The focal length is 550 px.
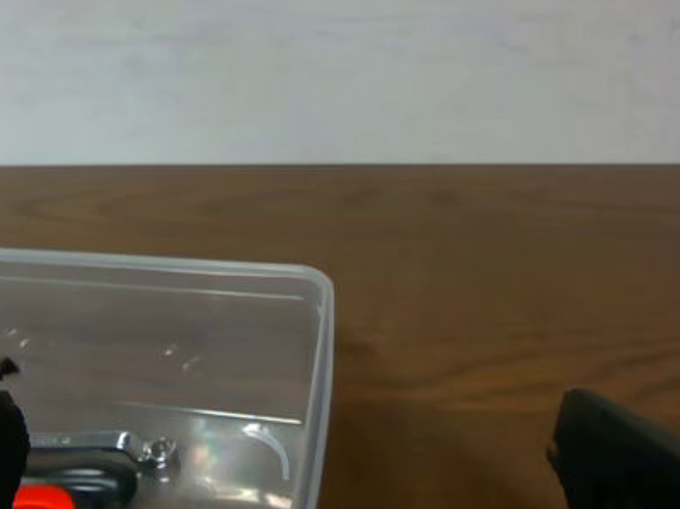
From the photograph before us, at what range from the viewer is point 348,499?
10.84 inches

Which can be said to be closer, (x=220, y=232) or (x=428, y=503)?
(x=428, y=503)

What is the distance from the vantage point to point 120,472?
25.4cm

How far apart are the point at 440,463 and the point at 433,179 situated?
1.141ft

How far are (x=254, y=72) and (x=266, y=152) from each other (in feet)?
0.29

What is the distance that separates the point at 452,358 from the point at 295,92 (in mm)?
340

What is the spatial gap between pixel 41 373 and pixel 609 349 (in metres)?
0.35

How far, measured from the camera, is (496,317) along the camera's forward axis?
0.40 metres

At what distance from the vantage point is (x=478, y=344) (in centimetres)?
37.2

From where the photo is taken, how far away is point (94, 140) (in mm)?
604

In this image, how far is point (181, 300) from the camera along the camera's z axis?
27.7 cm

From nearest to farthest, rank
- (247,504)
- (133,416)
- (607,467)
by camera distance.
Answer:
(607,467)
(247,504)
(133,416)

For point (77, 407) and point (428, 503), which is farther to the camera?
point (77, 407)

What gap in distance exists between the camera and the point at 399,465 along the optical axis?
0.959 feet

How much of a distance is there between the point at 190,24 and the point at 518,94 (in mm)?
341

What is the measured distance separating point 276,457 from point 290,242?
0.713ft

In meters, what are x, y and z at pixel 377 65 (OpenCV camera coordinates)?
(0.037, -0.192, 0.561)

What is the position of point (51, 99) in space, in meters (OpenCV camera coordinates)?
(-0.320, -0.172, 0.578)

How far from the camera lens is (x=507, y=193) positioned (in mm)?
557

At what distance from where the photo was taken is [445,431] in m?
0.31

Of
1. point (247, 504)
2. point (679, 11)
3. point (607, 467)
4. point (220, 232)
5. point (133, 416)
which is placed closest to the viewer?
point (607, 467)

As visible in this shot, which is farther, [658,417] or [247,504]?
[658,417]

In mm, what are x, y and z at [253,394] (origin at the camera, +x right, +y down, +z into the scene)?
(-49, 78, 311)
